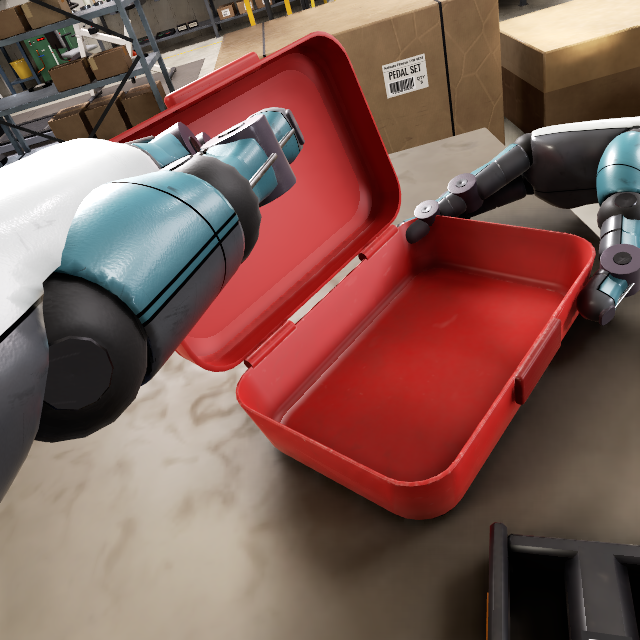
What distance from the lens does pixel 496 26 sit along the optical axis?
2.483 m

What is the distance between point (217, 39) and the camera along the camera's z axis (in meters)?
8.464

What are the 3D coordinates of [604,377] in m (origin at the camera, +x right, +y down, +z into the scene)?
(0.159, 0.032, 0.309)

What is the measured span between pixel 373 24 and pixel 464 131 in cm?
68.6

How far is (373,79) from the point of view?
257.2 centimetres

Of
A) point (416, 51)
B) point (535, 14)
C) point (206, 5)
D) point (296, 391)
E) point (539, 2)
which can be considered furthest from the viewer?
point (206, 5)

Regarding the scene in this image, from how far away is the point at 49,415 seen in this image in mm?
88

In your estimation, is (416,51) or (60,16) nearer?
(416,51)

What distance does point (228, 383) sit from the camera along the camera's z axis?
385 millimetres

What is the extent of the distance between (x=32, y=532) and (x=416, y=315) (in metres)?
0.276

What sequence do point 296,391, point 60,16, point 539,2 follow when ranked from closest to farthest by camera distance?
point 296,391 < point 60,16 < point 539,2

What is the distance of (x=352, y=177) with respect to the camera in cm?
41.6

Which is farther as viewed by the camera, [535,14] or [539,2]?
[539,2]

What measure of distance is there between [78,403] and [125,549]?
24.6 centimetres

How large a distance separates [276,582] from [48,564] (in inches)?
5.34

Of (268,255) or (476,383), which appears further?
(268,255)

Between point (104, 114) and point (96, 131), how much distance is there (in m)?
0.233

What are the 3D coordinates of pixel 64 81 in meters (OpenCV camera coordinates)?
(-1.427, -1.332, 3.084)

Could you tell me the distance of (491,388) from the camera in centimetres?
31.8

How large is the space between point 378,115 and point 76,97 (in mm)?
6476

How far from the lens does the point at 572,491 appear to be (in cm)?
26.2

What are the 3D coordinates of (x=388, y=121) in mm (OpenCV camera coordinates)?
(334, -969, 2694)

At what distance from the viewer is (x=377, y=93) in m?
2.611
